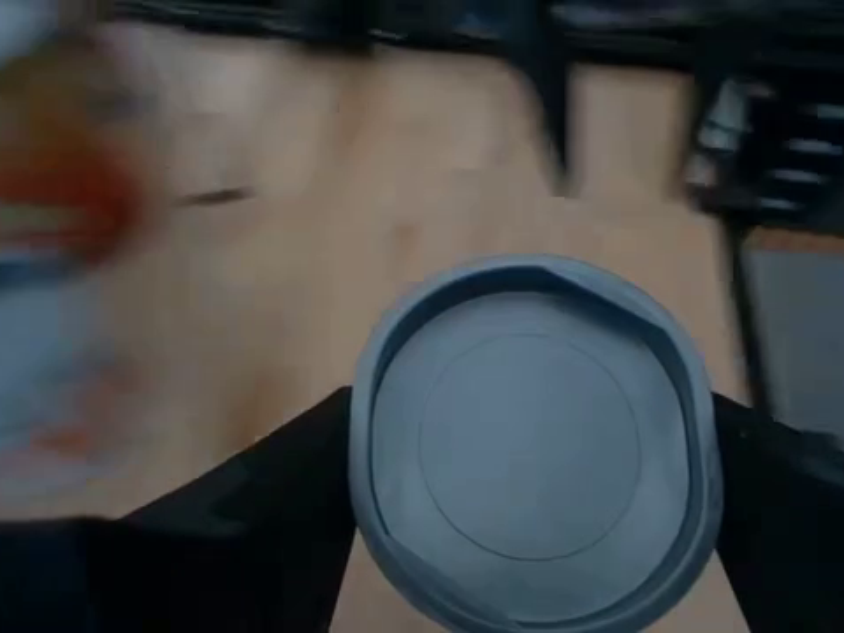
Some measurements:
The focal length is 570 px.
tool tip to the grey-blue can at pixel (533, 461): 1.5 cm.
